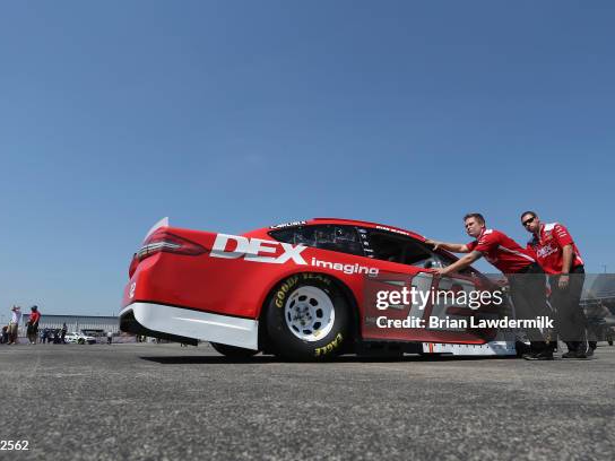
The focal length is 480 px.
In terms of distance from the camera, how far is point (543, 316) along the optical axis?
5389mm

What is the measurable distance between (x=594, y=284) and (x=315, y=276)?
4.41m

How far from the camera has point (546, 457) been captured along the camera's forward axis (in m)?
1.03

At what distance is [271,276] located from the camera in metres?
4.39

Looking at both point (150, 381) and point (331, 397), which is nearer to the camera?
point (331, 397)

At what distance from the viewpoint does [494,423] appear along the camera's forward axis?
4.38 ft

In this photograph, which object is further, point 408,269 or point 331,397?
point 408,269

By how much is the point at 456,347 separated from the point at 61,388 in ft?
13.0

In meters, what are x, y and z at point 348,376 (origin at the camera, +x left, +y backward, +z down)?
(-0.23, -2.74, 0.83)

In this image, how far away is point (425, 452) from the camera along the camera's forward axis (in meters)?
1.05

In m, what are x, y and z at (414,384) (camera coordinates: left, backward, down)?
(-0.51, -2.31, 0.74)

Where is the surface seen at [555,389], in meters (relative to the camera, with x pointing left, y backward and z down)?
(-1.11, -2.16, 0.71)

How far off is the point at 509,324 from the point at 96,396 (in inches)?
183

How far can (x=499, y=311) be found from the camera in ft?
17.5

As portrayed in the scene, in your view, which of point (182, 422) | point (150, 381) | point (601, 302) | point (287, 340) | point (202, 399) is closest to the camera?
point (182, 422)

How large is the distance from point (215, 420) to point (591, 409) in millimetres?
1208

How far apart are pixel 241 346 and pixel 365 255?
1.53 metres

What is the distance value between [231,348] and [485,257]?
3102 mm

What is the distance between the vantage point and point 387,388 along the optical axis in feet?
7.08

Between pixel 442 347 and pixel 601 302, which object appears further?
pixel 601 302

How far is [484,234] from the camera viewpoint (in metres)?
5.53

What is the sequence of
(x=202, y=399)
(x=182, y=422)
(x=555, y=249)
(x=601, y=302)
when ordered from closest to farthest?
(x=182, y=422) → (x=202, y=399) → (x=555, y=249) → (x=601, y=302)

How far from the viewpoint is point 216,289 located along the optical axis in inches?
167
